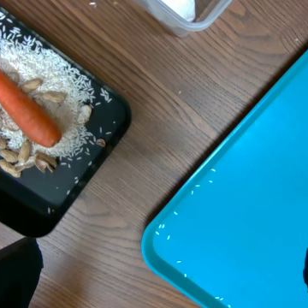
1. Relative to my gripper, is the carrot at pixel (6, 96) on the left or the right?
left
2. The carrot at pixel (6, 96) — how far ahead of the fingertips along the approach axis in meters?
0.203 m
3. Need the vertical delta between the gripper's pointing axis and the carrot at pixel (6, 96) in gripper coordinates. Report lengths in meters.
up: 0.003 m
